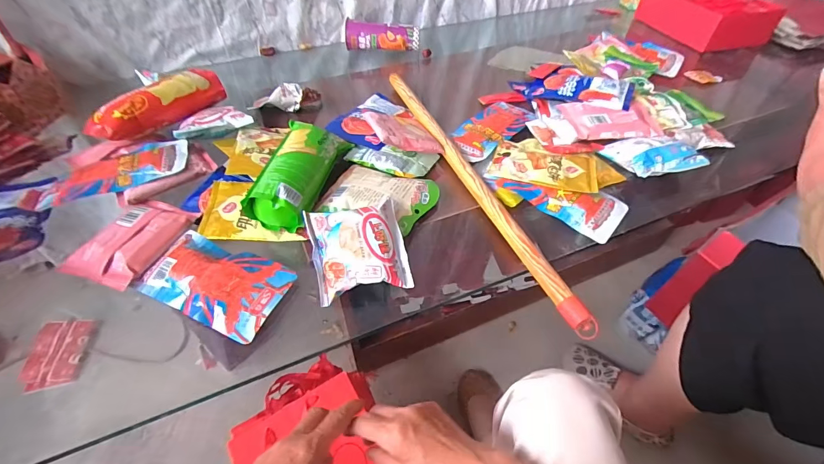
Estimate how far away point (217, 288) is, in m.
0.443
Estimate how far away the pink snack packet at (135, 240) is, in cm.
49.0
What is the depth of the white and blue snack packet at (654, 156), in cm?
60.2
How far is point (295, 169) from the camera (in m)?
0.520
